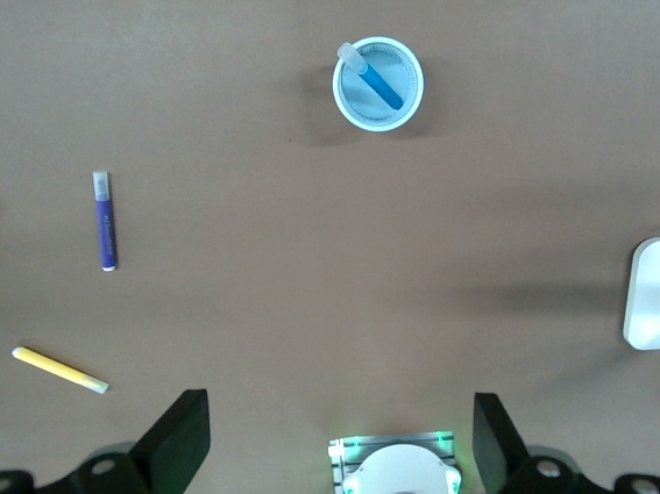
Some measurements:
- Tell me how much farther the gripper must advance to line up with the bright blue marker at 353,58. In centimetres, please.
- 29.6 centimetres
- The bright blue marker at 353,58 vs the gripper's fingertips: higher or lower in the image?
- higher
